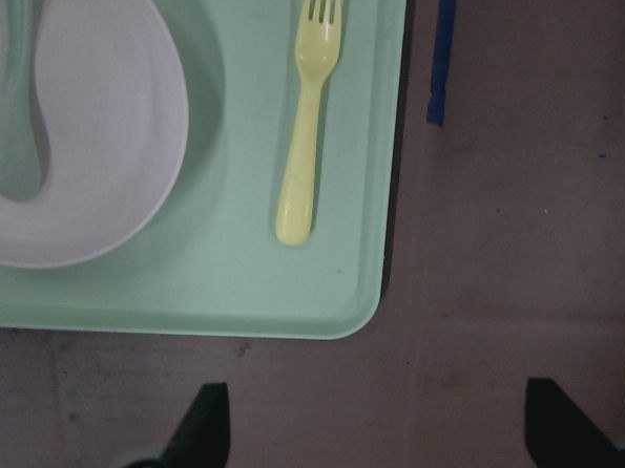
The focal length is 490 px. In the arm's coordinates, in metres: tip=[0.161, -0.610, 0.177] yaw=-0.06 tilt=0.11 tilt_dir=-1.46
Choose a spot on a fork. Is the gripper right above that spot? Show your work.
Fork: at (310, 123)
Where the gripper would land: (353, 254)
Error right in the image ~ -0.024 m
Error up in the image ~ 0.085 m
Image right, in the arm's axes = (cos(yaw), sin(yaw)) = (cos(-0.06), sin(-0.06)) = (0.998, -0.060)
Image up, in the arm's axes = (-sin(yaw), cos(yaw)) = (0.060, 0.998)
Move = error right * image right + error up * image up = -0.024 * (0.998, -0.060) + 0.085 * (0.060, 0.998) = (-0.019, 0.086) m
Target = tip + move = (0.161, -0.610) + (-0.019, 0.086) = (0.142, -0.524) m
Length of the move = sqrt((-0.019)**2 + 0.086**2) = 0.088 m
Lined up (within 0.02 m)? 0.088 >= 0.02, so no
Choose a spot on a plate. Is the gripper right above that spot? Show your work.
Plate: at (94, 123)
Where the gripper would land: (353, 254)
Error right in the image ~ -0.154 m
Error up in the image ~ 0.088 m
Image right, in the arm's axes = (cos(yaw), sin(yaw)) = (cos(-0.06), sin(-0.06)) = (0.998, -0.060)
Image up, in the arm's axes = (-sin(yaw), cos(yaw)) = (0.060, 0.998)
Move = error right * image right + error up * image up = -0.154 * (0.998, -0.060) + 0.088 * (0.060, 0.998) = (-0.148, 0.097) m
Target = tip + move = (0.161, -0.610) + (-0.148, 0.097) = (0.013, -0.513) m
Length of the move = sqrt((-0.148)**2 + 0.097**2) = 0.177 m
Lined up (within 0.02 m)? 0.177 >= 0.02, so no
